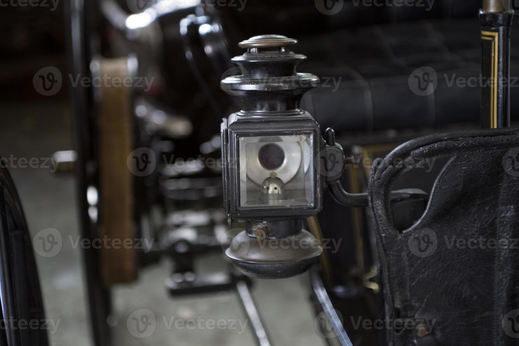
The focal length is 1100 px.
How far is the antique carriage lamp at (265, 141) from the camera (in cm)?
124.4
